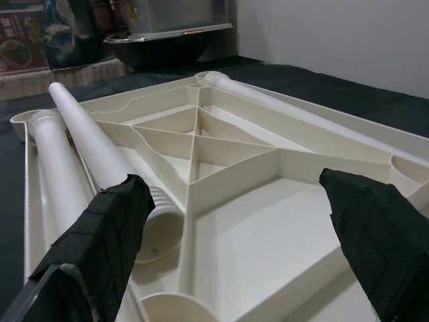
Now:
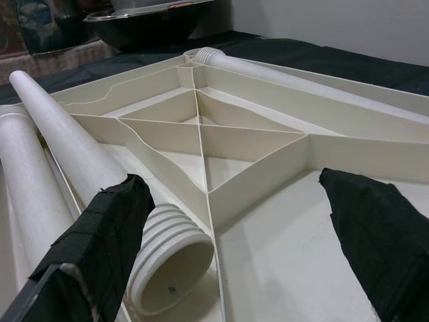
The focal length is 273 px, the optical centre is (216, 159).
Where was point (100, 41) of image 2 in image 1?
[116, 59]
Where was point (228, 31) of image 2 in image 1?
[234, 55]
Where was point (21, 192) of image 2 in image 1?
[53, 175]
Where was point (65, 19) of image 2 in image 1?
[84, 39]
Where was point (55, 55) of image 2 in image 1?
[73, 71]
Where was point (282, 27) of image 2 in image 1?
[282, 54]
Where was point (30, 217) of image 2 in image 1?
[61, 193]
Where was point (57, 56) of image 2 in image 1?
[75, 71]
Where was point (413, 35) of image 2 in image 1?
[395, 67]
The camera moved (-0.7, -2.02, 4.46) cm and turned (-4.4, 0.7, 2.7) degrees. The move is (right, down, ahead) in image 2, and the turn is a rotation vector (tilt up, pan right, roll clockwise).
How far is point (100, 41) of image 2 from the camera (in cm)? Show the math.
Same point in image 1: (116, 59)
Lens distortion: small
With the camera's turn undone = (116, 59) rotated by (4.4, -0.7, -2.7) degrees = (104, 39)
Shift in x = 104 − 100 = 4 px, too small to triangulate
Depth ≈ 86.3 cm
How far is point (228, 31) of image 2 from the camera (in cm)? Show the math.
Same point in image 1: (234, 55)
Lens distortion: small
With the camera's turn undone = (234, 55) rotated by (4.4, -0.7, -2.7) degrees = (226, 30)
Shift in x = 226 − 228 = -2 px, too small to triangulate
Depth ≈ 77.6 cm
